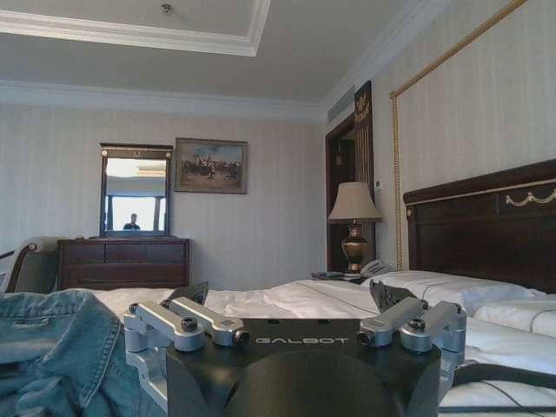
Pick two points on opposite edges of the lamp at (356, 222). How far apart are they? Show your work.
Physical size ≈ 57.5 cm
Opposite edges: (343, 183), (366, 252)
Apparent size = sqrt((366 - 343)^2 + (252 - 183)^2) = 73 px
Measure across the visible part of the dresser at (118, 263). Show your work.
Physical size ≈ 113.8 cm
Opposite edges: (60, 264), (189, 262)
Apparent size = sqrt((189 - 60)^2 + (264 - 262)^2) = 129 px
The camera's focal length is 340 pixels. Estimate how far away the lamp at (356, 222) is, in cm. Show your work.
Distance = focal length * physical size / apparent size = 340 * 57.5 / 73 = 267.8 cm
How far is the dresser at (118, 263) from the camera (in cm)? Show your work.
Distance = focal length * physical size / apparent size = 340 * 113.8 / 129 = 299.9 cm
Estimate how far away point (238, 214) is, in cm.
388.4
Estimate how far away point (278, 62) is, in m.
3.15
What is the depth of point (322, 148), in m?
4.15
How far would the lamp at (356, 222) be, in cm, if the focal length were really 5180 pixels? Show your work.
Distance = focal length * physical size / apparent size = 5180 * 57.5 / 73 = 4080.1 cm
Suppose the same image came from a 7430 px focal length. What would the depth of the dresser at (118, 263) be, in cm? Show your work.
Distance = focal length * physical size / apparent size = 7430 * 113.8 / 129 = 6554.5 cm
